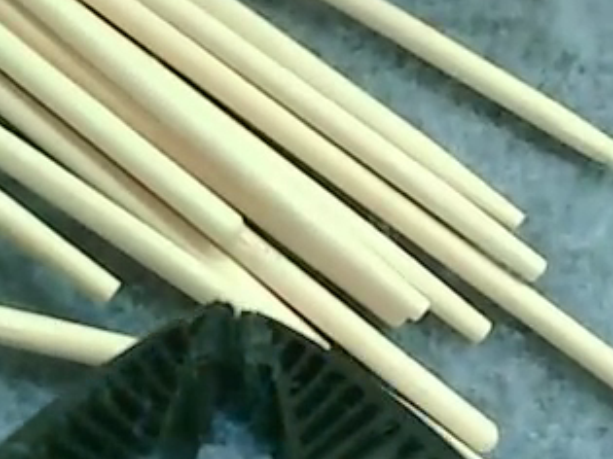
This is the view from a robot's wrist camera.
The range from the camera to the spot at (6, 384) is 14 centimetres.
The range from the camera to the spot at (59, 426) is 10 centimetres.
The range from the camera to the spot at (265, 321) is 12 centimetres.
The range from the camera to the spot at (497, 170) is 16 centimetres.
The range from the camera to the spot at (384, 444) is 10 centimetres.
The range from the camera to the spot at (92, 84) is 14 centimetres.
